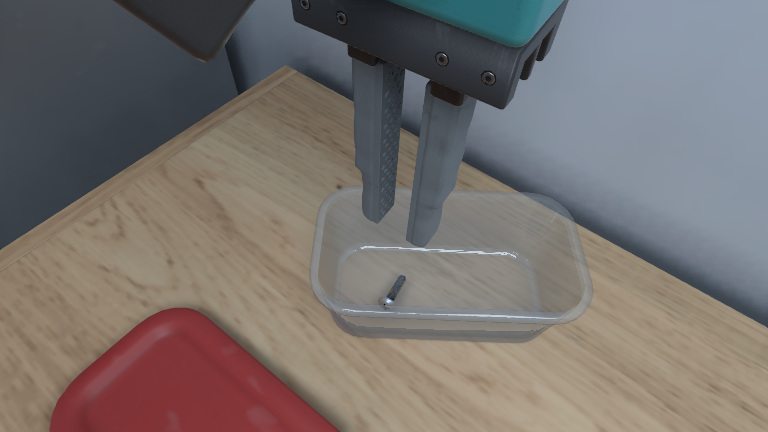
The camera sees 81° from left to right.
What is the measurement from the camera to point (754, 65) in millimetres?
234

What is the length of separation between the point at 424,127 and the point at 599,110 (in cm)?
19.0

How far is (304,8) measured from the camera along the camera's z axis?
0.489 ft

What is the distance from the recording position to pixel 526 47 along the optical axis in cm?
11.9

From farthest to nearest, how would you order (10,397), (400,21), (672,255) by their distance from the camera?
(672,255) > (10,397) > (400,21)

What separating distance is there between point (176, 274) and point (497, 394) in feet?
0.76

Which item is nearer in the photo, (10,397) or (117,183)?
(10,397)

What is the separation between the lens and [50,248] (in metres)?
0.32

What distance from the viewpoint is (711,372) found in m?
0.29

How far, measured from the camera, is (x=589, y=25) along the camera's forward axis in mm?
272

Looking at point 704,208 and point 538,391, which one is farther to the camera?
point 704,208

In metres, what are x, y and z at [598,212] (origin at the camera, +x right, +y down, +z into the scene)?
(0.172, -0.003, 0.359)

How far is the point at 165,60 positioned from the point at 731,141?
488 mm

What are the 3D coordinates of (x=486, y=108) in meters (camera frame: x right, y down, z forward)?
(0.083, -0.087, 0.361)

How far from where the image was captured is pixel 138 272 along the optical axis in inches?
12.38

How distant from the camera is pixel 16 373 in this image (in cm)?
27.1

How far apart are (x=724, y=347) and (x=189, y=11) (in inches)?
14.38

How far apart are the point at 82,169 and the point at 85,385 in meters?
0.28

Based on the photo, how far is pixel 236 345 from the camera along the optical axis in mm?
266

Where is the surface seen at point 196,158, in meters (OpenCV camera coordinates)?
(-0.160, -0.049, 0.380)

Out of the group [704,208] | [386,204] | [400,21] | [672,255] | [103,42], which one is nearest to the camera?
[400,21]

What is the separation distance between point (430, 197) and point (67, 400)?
0.23 meters

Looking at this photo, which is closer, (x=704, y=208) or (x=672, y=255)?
(x=704, y=208)
